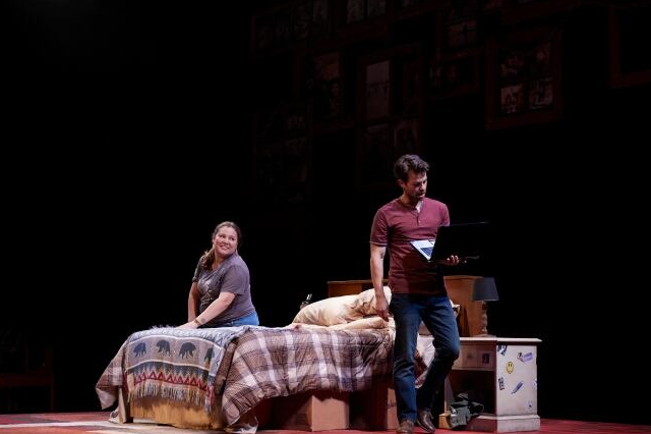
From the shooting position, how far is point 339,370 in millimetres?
5388

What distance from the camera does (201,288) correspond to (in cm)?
580

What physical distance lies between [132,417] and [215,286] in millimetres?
935

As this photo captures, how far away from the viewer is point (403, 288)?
509 cm

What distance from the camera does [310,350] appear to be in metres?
5.30

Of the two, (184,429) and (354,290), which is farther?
(354,290)

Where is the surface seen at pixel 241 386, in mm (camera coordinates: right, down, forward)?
(-432, 872, 5017)

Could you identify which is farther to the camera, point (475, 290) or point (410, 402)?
point (475, 290)

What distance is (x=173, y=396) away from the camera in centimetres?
541

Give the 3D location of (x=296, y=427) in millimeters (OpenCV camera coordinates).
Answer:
(-161, 1165, 5404)

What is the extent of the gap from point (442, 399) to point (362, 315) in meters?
0.71

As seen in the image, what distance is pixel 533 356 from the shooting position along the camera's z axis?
5.87 metres

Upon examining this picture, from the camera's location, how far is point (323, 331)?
5445 millimetres

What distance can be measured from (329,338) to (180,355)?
824mm

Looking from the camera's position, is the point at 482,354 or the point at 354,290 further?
the point at 354,290

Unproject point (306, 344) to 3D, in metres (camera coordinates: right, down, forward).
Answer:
(-0.10, 0.69, 5.30)

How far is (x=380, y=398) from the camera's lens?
557 cm

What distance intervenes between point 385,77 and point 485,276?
212 cm

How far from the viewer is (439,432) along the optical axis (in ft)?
18.1

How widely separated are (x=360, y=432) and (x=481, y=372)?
96cm

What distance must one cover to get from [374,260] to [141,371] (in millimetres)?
1580
